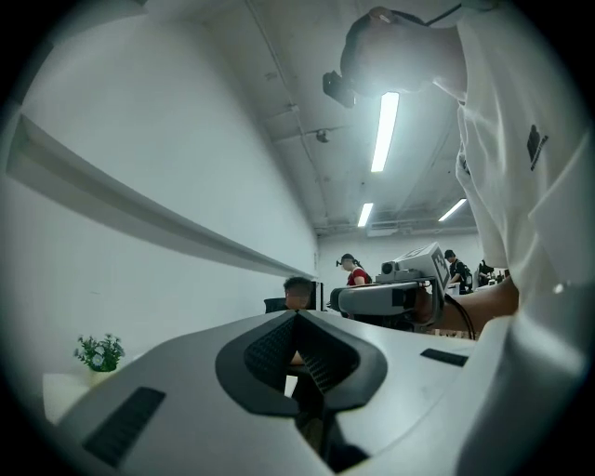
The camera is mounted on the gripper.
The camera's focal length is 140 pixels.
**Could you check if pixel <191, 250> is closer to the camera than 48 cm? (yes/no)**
no

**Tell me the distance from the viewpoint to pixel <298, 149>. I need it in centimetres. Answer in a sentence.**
Along the camera's viewing axis, pixel <298, 149> is 207.7 cm out.

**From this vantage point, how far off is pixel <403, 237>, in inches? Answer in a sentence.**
From where the picture was taken, pixel <403, 237> is about 164.3 in away.

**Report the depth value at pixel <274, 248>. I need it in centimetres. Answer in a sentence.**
The camera is separated from pixel <274, 248> by 162.8 cm.

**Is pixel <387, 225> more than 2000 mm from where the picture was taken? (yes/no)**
yes

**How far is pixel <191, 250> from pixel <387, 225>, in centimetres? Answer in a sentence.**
The direct distance between pixel <191, 250> and pixel <387, 225> works out to 485.3 cm.

